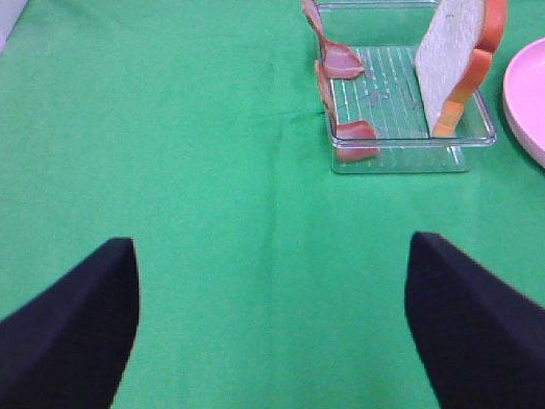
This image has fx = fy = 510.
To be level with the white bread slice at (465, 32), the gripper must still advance 0.318 meters.
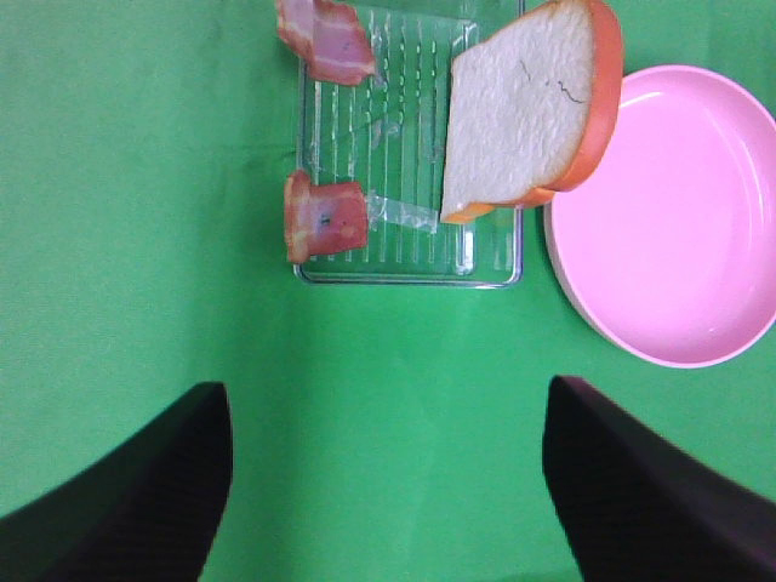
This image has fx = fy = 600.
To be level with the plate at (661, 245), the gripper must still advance 0.307 meters.
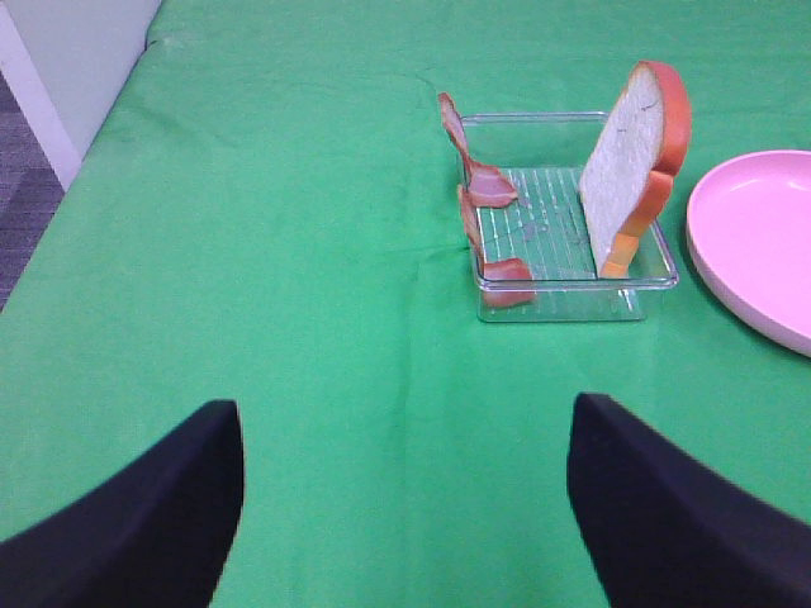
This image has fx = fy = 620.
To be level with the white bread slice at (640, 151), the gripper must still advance 0.318 meters.
